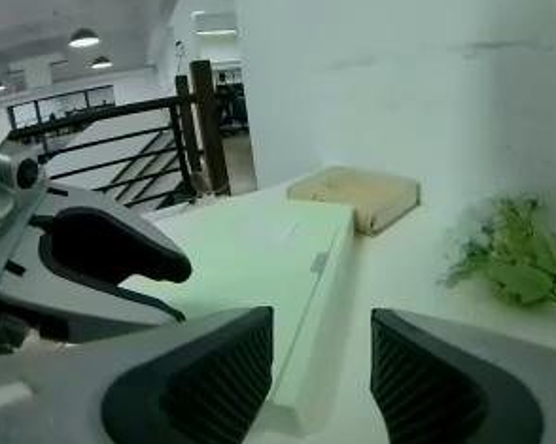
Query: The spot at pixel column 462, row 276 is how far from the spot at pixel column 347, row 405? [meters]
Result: approximately 0.217 m
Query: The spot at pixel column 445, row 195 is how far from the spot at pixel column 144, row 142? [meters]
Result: approximately 3.337 m
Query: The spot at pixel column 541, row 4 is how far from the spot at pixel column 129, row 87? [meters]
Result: approximately 5.783 m
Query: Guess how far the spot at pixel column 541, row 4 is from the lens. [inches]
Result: approximately 7.8 in
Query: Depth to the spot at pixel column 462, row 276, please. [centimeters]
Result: approximately 32.3 cm
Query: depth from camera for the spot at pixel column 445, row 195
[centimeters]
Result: approximately 46.3 cm
